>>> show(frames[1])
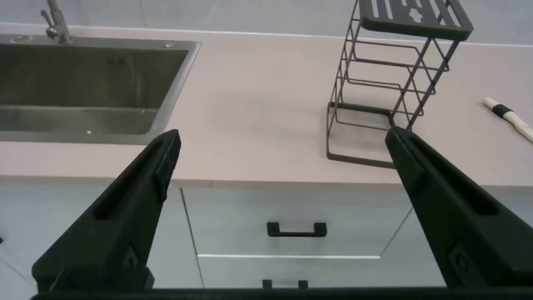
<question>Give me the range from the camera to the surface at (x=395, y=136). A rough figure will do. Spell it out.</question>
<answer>twelve centimetres</answer>
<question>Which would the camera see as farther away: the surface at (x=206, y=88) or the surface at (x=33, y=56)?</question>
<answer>the surface at (x=33, y=56)</answer>
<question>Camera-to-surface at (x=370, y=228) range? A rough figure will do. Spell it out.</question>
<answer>forty-seven centimetres</answer>
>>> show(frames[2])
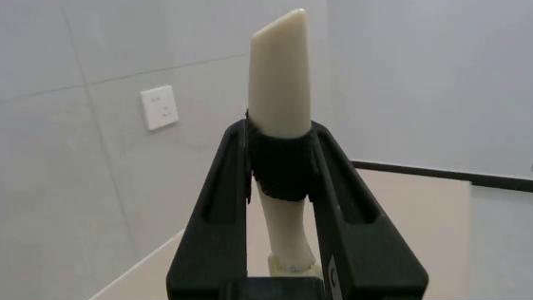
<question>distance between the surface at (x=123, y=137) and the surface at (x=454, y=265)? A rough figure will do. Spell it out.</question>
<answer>seventy centimetres</answer>
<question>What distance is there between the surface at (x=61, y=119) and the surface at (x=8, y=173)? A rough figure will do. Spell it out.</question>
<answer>twelve centimetres</answer>
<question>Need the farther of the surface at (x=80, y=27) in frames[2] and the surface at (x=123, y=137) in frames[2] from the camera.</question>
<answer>the surface at (x=123, y=137) in frames[2]</answer>
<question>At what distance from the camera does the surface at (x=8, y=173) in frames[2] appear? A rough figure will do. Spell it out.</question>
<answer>forty-six centimetres</answer>
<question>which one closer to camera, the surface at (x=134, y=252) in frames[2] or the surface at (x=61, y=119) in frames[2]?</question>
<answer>the surface at (x=61, y=119) in frames[2]</answer>
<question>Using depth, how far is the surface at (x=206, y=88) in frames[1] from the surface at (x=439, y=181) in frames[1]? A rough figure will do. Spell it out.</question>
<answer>forty-nine centimetres</answer>
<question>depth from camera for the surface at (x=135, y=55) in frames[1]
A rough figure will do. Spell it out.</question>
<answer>sixty-six centimetres</answer>
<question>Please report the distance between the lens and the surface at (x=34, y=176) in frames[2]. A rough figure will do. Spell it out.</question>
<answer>forty-nine centimetres</answer>
